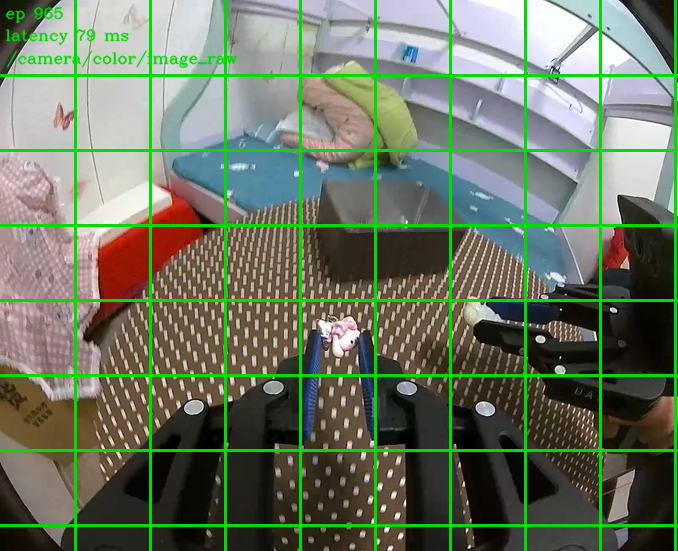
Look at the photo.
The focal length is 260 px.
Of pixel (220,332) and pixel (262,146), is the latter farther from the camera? Yes.
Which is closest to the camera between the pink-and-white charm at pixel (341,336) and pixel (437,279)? The pink-and-white charm at pixel (341,336).
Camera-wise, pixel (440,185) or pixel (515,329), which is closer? Pixel (515,329).
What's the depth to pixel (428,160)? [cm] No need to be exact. Approximately 152 centimetres.
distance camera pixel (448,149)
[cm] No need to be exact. Approximately 140 centimetres.
